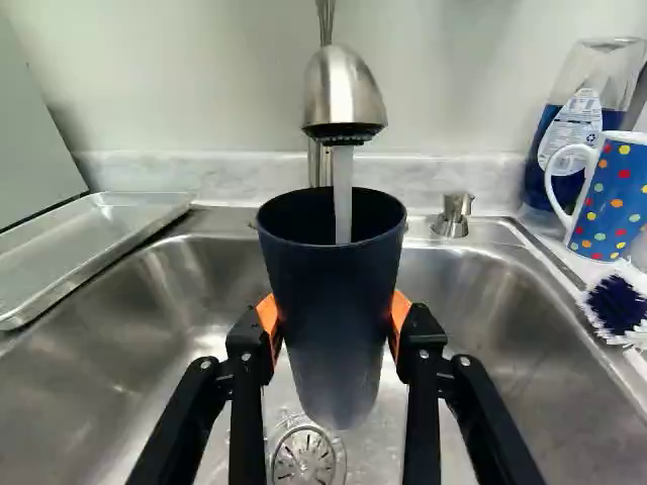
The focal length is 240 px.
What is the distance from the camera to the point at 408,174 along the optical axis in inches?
16.52

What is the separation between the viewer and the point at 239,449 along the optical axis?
85 mm

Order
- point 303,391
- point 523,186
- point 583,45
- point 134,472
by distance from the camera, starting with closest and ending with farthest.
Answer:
1. point 134,472
2. point 303,391
3. point 583,45
4. point 523,186

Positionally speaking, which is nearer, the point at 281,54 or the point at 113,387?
the point at 113,387

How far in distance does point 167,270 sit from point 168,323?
0.290 ft

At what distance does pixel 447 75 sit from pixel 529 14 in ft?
0.383

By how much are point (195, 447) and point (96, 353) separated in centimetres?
30.3

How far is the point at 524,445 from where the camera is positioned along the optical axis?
0.085 m

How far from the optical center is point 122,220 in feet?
1.405

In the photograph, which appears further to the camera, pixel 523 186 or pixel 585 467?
pixel 523 186

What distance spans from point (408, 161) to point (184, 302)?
1.475 feet

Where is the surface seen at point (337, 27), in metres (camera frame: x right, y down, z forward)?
(0.007, -0.325, 0.343)

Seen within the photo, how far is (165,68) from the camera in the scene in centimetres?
39.5

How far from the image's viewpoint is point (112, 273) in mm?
311

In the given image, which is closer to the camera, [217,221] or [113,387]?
[113,387]

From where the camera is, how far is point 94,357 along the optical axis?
28.7 centimetres

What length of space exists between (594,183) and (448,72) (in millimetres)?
245

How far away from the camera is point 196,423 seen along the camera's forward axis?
4.04 inches

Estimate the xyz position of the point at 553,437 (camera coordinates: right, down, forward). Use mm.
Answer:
(212, 176, 223)

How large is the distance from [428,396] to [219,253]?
0.373 metres

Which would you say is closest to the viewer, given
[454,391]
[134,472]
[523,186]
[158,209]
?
[134,472]

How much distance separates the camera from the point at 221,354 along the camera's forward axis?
1.391ft

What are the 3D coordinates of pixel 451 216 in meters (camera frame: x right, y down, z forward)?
(0.178, -0.054, 0.360)
